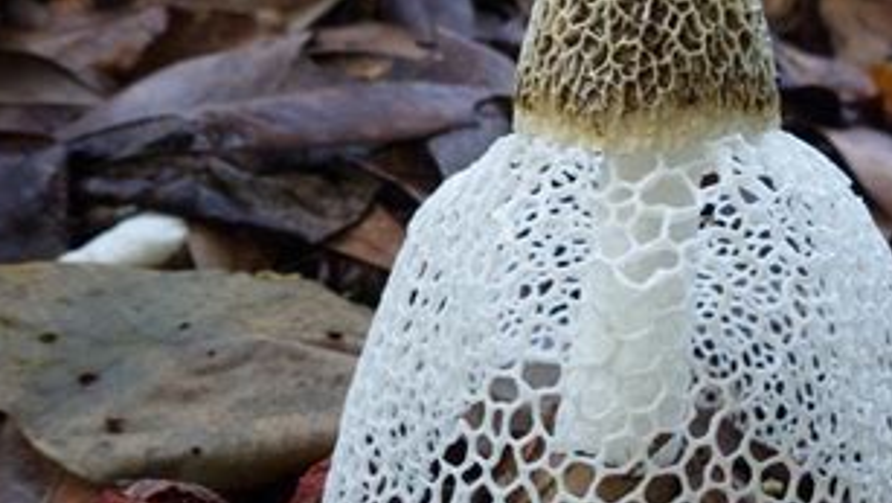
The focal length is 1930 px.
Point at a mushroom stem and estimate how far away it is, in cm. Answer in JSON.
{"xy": [634, 309], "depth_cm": 30.7}
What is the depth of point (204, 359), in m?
0.360
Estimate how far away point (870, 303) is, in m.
0.306
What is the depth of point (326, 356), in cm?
36.4
